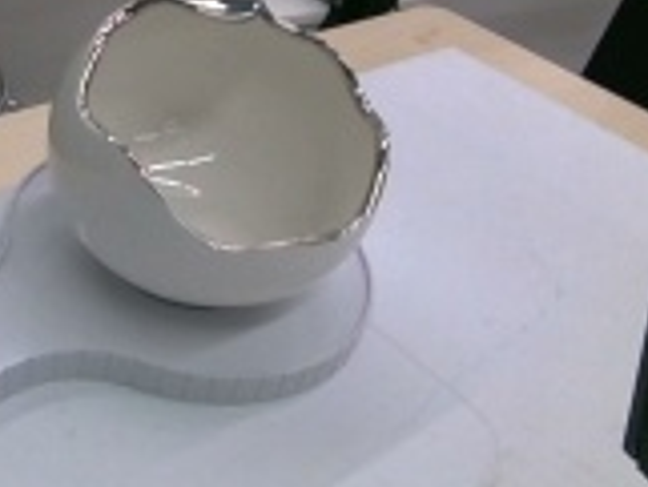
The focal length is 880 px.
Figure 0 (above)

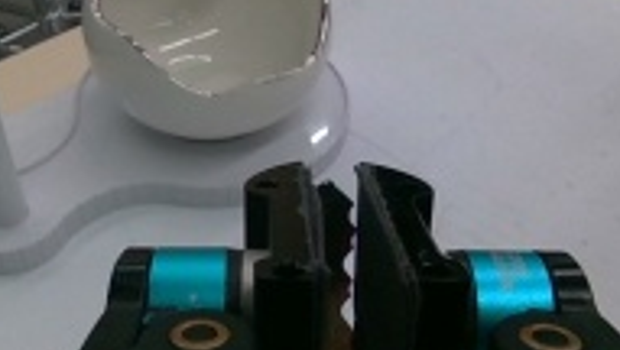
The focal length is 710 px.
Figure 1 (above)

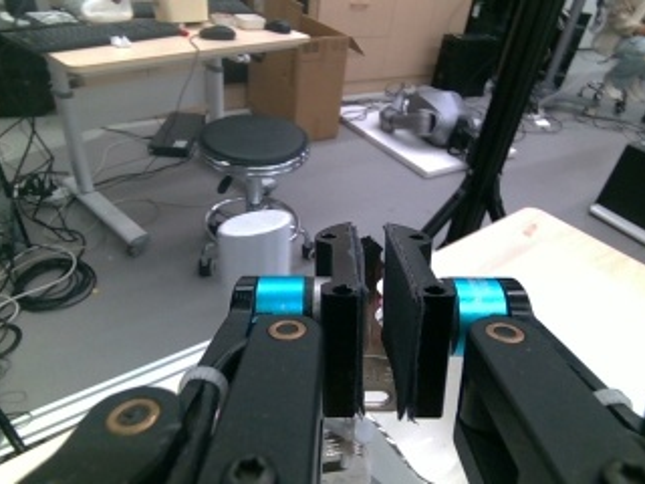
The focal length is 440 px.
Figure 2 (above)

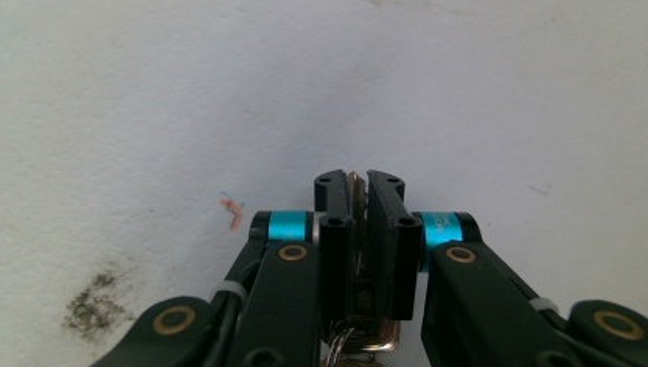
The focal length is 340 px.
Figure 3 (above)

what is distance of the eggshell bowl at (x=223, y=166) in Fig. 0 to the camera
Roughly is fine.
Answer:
~392 millimetres.
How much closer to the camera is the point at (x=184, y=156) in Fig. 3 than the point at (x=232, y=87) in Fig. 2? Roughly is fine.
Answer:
2309 millimetres.
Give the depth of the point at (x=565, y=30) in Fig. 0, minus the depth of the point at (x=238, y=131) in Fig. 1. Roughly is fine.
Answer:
2400 millimetres.
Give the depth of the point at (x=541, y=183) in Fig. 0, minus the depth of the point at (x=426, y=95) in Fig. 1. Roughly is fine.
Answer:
91 millimetres.
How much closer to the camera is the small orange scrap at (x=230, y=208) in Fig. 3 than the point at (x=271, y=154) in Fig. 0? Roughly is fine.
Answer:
275 millimetres.
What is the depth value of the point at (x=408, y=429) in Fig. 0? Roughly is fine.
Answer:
~365 millimetres.
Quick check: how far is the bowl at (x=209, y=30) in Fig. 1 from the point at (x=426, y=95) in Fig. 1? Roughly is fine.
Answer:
~149 millimetres.
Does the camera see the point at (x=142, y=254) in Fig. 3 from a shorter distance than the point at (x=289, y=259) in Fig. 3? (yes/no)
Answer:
No.
